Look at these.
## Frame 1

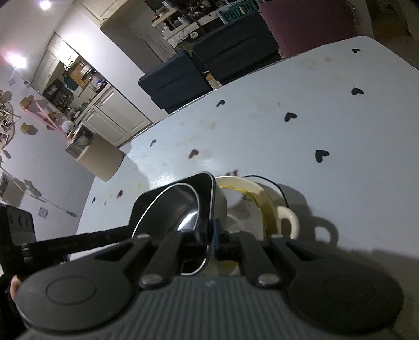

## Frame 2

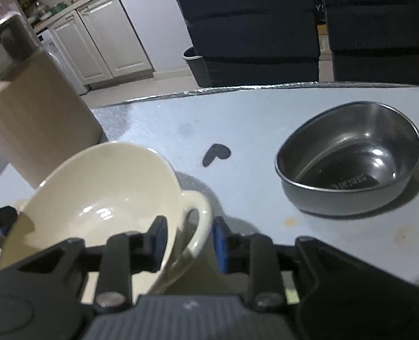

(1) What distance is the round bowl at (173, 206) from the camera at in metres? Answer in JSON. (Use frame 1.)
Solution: {"value_m": 0.212}
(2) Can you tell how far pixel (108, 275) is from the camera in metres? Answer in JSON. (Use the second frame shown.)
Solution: {"value_m": 0.066}
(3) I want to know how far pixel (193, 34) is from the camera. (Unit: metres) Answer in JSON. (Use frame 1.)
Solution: {"value_m": 1.694}
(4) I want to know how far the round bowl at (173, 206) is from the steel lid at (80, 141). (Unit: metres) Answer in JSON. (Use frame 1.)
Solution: {"value_m": 0.582}
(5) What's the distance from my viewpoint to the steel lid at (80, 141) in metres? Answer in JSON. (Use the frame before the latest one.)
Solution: {"value_m": 0.589}
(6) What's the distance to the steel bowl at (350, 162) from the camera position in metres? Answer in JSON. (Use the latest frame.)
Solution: {"value_m": 0.214}
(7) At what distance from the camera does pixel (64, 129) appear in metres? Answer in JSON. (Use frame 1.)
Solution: {"value_m": 1.050}
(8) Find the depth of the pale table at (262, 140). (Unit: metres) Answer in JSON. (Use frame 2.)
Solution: {"value_m": 0.277}
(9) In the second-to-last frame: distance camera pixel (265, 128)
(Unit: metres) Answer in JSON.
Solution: {"value_m": 0.384}
